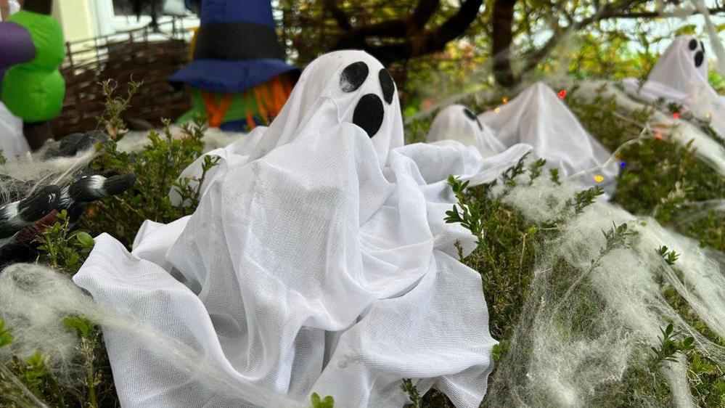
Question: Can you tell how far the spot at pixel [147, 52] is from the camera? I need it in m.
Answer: 3.83

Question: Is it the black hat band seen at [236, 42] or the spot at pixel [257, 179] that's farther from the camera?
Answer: black hat band seen at [236, 42]

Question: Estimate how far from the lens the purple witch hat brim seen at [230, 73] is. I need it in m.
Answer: 3.16

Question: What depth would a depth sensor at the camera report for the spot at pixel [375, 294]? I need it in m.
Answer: 2.08

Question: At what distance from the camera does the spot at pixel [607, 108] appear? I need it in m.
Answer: 3.54

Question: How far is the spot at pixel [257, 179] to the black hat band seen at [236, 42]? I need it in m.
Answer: 1.17

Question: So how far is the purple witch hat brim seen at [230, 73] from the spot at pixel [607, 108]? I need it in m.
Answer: 1.34

